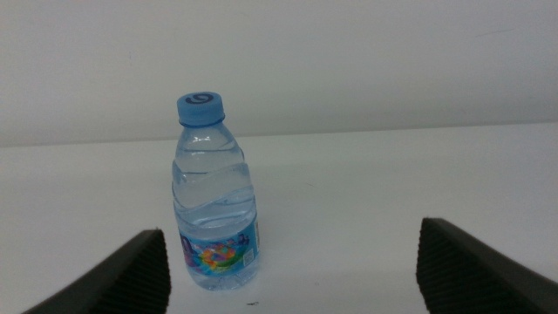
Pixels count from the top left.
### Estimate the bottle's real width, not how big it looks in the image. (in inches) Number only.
2.3

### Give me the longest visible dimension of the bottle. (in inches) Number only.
6.3

